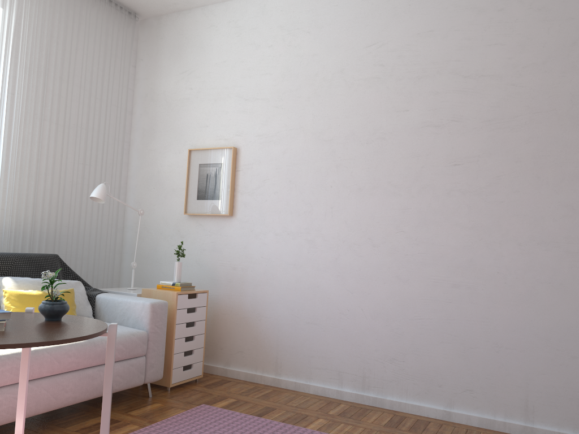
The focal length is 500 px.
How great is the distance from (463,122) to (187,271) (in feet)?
7.57

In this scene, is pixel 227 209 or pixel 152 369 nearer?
pixel 152 369

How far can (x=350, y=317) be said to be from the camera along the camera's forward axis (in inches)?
131

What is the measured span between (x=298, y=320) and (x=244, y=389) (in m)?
0.59

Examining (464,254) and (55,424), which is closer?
(55,424)

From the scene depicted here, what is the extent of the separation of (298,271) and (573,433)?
1.86 metres

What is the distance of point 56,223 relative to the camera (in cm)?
362

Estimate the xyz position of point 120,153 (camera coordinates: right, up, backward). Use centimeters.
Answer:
(-140, 60, -415)

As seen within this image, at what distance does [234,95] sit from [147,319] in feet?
6.05

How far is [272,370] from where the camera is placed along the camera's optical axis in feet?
11.7

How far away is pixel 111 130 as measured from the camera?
407cm

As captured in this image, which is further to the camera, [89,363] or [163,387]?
[163,387]

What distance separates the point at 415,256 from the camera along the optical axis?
3158 mm

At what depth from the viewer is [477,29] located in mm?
3086

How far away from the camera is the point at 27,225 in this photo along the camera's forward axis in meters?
3.45

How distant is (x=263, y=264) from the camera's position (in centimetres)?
366

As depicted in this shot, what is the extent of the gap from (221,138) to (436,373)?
2290 mm

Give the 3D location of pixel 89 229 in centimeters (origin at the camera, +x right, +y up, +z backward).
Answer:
(-155, -3, -389)

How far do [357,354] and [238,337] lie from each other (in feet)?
3.03

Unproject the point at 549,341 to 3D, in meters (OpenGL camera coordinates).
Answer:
(1.45, -0.64, -2.78)

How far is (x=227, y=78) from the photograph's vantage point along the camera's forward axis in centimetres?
393

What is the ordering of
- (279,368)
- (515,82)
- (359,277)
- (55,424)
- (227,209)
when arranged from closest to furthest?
(55,424) → (515,82) → (359,277) → (279,368) → (227,209)

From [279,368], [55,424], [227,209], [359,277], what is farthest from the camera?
[227,209]
